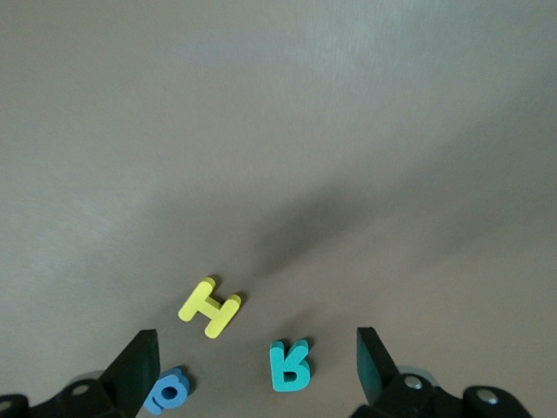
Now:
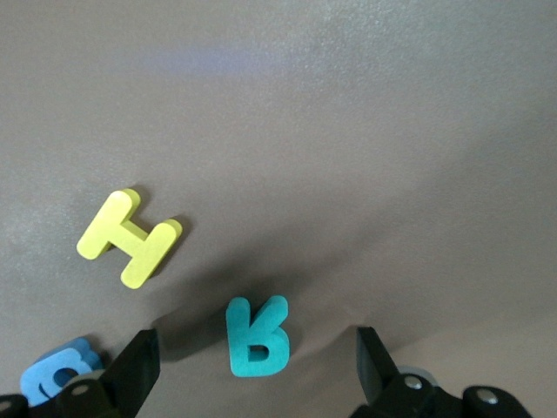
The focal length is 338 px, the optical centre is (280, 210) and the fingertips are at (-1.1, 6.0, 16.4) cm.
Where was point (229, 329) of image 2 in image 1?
[271, 362]
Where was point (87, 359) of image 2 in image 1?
[182, 381]
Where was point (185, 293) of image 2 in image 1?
[244, 339]
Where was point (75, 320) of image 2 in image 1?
[174, 357]
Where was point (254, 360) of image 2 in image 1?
[287, 381]
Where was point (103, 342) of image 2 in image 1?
[189, 370]
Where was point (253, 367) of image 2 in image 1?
[287, 385]
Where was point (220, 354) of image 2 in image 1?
[266, 378]
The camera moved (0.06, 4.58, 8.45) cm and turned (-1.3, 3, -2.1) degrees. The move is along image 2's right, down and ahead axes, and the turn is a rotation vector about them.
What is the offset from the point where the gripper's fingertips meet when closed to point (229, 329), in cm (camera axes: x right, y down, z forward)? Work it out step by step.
Match in image 1: (271, 362)
Lens distortion: small
Without the rotation = (271, 362) rotated by (1.3, -3, 2.1) degrees = (248, 353)
Parallax in y = 353 - 329 = 24 px
Pixels from centre = 353 - 210 = 143 px
Depth = (focal length · move down - pixels from centre · move ahead) / parallax = (338 · 4.58 - 143 · 8.45) / 24 = (1548.04 - 1208.35) / 24 = 339.69 / 24 = 14.2 cm
Right of the camera = (x - centre x) · depth / focal length = (229 - 280) · 14.2 / 338 = -2.1 cm
Down from the camera = (y - centre y) · depth / focal length = (329 - 210) · 14.2 / 338 = 5.0 cm
From the fingertips = (right, down, depth) - fingertips = (-2.1, 5.0, 14.2) - (-1.1, 6.0, 16.4) = (-1.0, -1.0, -2.2) cm
Between the fingers? maybe
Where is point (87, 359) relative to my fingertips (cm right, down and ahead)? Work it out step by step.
Match in image 1: (182, 381)
Lens distortion: small
Without the rotation = (182, 381) rotated by (1.3, -3, 2.1) degrees = (158, 370)
Parallax in x = 158 - 87 = 71 px
Pixels from centre = 158 - 280 = -122 px
Depth = (focal length · move right - pixels from centre · move ahead) / parallax = (338 · 0.06 - (-122) · 8.45) / 71 = (20.28 - (-1030.9)) / 71 = 1051.18 / 71 = 14.8 cm
Right of the camera ≈ -8.6 cm
Down from the camera ≈ 6.6 cm
From the fingertips = (right, down, depth) - fingertips = (-8.6, 6.6, 14.8) - (-1.1, 6.0, 16.4) = (-7.5, 0.6, -1.6) cm
Between the fingers? no
